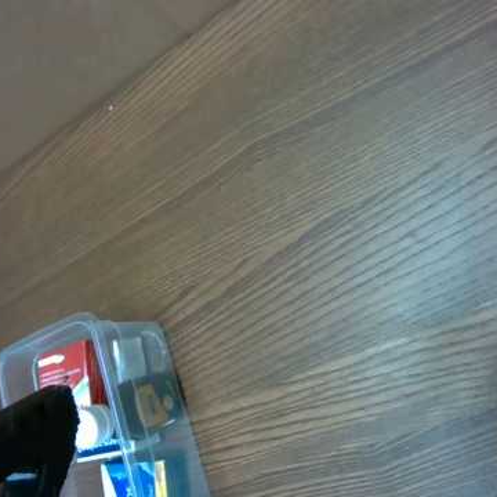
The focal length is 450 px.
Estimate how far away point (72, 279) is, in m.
0.53
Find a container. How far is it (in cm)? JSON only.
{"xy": [144, 395], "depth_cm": 40.8}
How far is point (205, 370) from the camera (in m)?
0.45
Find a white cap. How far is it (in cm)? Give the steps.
Location: (95, 414)
Endpoints: (95, 405), (95, 445)
Apparent size = 445 − 405 = 40 px
Actual size ≈ 3.4 cm
Distance = focal length × actual size ÷ apparent size = 450 × 3.4 ÷ 40 = 38.2 cm
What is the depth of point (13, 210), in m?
0.58
